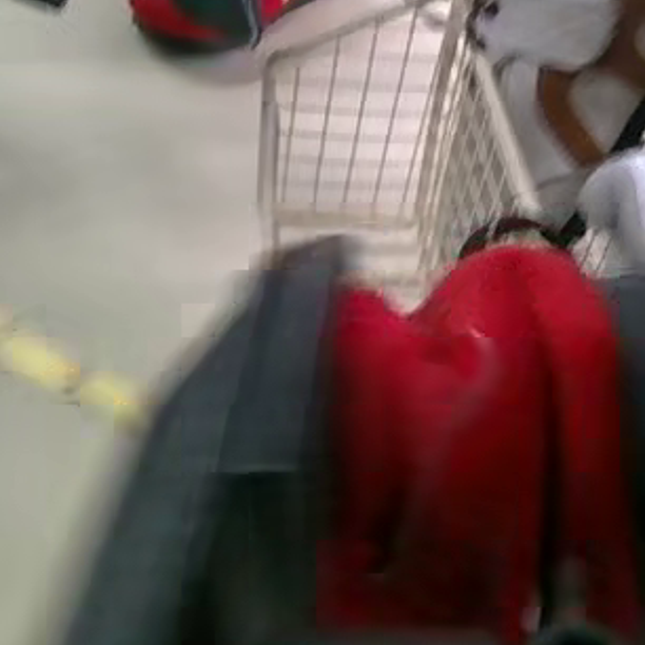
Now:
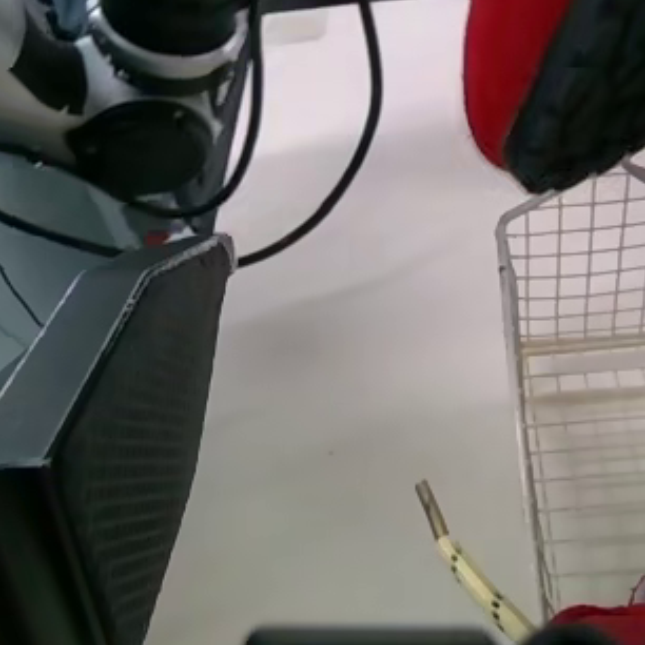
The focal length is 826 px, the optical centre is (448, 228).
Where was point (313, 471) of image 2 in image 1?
[10, 328]
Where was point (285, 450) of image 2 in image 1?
out of view
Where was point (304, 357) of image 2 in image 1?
[13, 206]
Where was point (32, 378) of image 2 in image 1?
on the gripper
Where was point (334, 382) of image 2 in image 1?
[48, 237]
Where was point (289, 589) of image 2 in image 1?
out of view
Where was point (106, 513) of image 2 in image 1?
on the gripper
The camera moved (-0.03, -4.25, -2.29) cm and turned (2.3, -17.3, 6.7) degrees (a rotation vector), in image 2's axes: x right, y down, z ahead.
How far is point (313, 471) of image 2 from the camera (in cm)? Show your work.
Match in image 1: (10, 328)
Lens distortion: small
Corrected for the turn = (10, 328) rotated by (-2.3, 17.3, -6.7) degrees = (305, 382)
Parallax in y = 382 - 471 = -89 px
Pixels from centre = 382 - 228 = 154 px
Depth = (focal length * move down - pixels from centre * move ahead) / parallax = (826 * (-4.25) - 154 * (-2.29)) / (-89) = (-3510.5 - (-352.66)) / (-89) = -3157.84 / (-89) = 35.5 cm
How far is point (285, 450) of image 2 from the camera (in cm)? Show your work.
Match in image 1: out of view, so can't triangulate
Depth by eye ~ 36.6 cm
